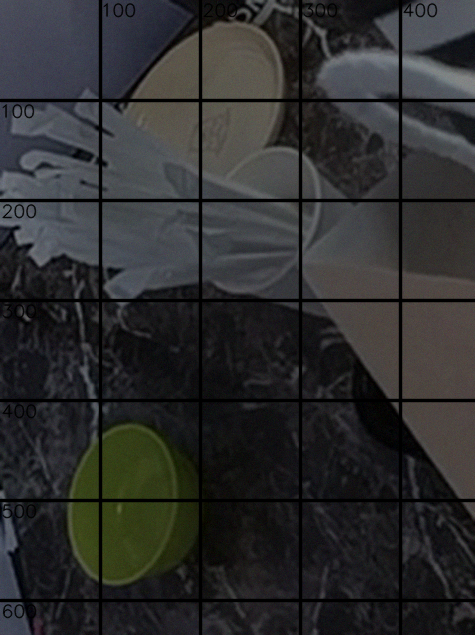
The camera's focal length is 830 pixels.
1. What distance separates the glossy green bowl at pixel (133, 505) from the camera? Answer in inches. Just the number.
23.5
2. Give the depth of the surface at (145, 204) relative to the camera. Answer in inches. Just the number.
16.8
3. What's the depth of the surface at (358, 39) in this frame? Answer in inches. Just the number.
24.0
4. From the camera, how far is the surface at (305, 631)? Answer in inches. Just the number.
19.3
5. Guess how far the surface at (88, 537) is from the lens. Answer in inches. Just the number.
22.9
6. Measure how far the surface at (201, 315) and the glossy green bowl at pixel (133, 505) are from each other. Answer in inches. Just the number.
6.1
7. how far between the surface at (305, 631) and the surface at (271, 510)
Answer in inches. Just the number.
3.3
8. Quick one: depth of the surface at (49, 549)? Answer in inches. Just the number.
26.6
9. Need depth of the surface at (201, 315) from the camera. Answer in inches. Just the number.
25.1
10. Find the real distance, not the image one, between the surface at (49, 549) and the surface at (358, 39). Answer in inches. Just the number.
19.2
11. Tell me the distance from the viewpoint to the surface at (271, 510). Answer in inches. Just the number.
21.1
